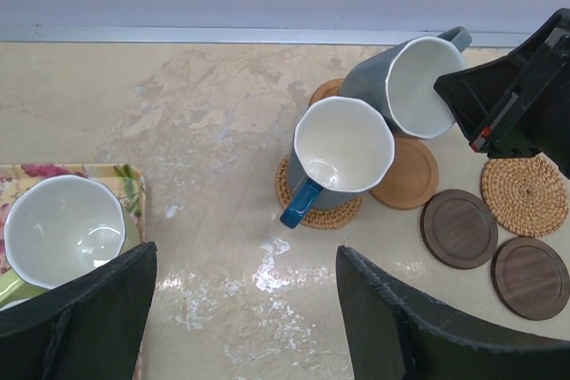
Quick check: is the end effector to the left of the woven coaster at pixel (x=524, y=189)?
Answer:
Yes.
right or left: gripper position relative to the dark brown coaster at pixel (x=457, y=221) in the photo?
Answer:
left
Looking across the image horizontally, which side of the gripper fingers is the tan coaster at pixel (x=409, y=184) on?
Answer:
right
